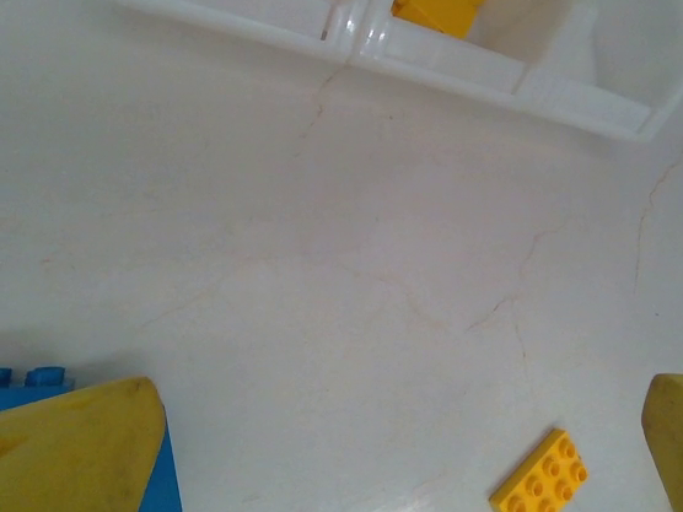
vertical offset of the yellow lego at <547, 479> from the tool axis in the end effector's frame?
Down 18.0 cm.
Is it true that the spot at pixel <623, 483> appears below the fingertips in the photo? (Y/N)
Y.
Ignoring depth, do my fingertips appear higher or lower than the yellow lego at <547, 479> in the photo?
Higher.
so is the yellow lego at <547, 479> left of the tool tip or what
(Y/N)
N.
